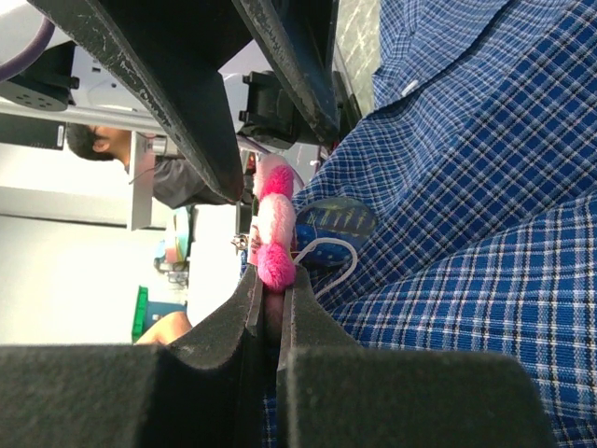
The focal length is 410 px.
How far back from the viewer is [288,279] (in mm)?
117

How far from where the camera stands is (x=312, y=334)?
83 millimetres

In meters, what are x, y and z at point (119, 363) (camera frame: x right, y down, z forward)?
(-0.014, 0.011, 0.032)

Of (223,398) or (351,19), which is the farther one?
(351,19)

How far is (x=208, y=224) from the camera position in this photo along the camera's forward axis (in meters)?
3.334

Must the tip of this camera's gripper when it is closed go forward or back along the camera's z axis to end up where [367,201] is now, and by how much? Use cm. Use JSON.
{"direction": "forward", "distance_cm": 5.1}

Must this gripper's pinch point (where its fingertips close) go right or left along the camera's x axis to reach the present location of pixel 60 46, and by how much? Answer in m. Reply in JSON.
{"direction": "left", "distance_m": 0.249}

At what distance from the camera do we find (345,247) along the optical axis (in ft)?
0.565

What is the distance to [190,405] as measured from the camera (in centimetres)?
4.2

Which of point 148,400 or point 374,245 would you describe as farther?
point 374,245

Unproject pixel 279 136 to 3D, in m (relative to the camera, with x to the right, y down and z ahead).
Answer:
(-0.025, -0.115, 0.533)

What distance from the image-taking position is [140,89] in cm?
13.0

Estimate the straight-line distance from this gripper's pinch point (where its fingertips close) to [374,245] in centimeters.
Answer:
4.8

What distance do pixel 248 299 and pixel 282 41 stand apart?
0.072 m

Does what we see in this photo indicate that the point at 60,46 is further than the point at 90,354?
Yes

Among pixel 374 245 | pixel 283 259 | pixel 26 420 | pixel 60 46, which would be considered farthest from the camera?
pixel 60 46

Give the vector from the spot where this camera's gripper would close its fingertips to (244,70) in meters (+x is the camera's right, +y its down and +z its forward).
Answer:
(-0.064, -0.221, 0.382)

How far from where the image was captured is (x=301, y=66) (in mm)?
116

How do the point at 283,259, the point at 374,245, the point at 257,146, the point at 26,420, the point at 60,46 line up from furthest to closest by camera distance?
1. the point at 257,146
2. the point at 60,46
3. the point at 374,245
4. the point at 283,259
5. the point at 26,420

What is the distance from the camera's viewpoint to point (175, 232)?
3.337 meters

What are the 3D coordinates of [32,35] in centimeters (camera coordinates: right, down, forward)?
(-22.2, -15.7, 33.1)

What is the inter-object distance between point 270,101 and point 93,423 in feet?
1.701

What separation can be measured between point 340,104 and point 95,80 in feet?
1.010

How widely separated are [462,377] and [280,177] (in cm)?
11.0

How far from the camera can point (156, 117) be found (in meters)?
0.131

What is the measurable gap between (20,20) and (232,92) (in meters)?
0.229

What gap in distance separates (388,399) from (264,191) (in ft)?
0.356
